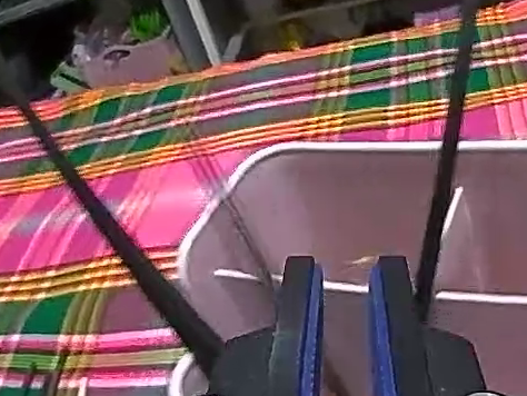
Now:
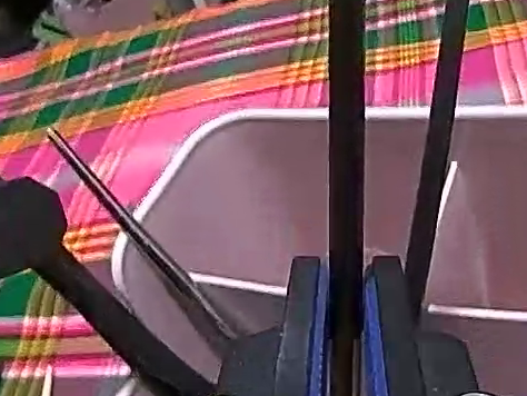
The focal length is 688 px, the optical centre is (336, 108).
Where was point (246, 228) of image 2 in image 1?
[284, 242]
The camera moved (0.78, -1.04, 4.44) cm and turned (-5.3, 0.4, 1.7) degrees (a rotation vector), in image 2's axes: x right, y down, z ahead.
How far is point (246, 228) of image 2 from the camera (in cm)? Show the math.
Same point in image 1: (284, 242)
Lens distortion: small
Without the rotation = (284, 242) rotated by (5.3, -0.4, -1.7) degrees = (283, 179)
Disparity in y = 179 − 228 = -49 px
Pixels from centre = 179 − 108 = 71 px
Depth = (focal length × move down − pixels from centre × move ahead) / disparity = (688 × (-1.04) − 71 × 4.44) / (-49) = (-715.52 − 315.24) / (-49) = -1030.76 / (-49) = 21.0 cm
